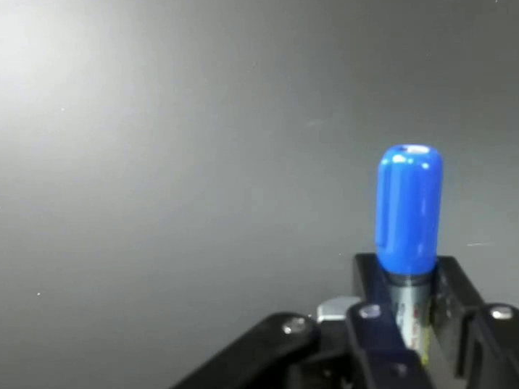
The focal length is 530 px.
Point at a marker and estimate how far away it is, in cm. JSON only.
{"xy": [411, 162], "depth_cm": 15.5}
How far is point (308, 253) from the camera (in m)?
0.337
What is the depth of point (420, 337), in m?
0.167
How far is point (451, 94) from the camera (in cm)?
34.8
